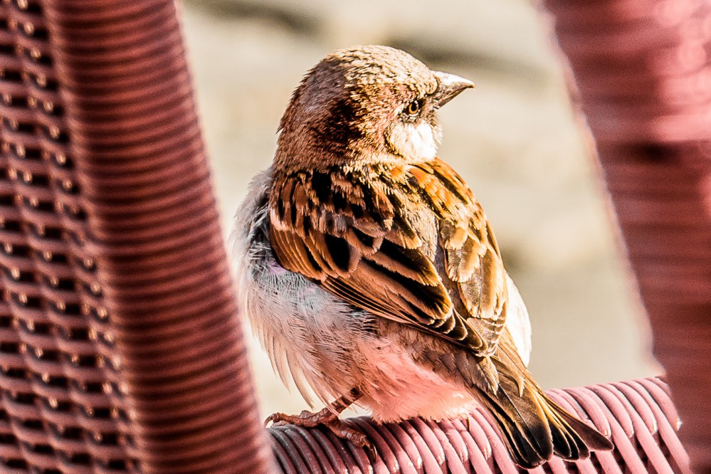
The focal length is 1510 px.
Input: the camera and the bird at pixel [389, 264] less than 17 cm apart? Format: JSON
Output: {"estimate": false}
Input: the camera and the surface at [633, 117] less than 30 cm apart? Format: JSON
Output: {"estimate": true}
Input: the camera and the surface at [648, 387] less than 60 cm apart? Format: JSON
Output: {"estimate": true}
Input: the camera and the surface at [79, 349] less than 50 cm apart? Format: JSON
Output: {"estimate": true}
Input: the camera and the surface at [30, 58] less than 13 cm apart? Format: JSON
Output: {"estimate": false}
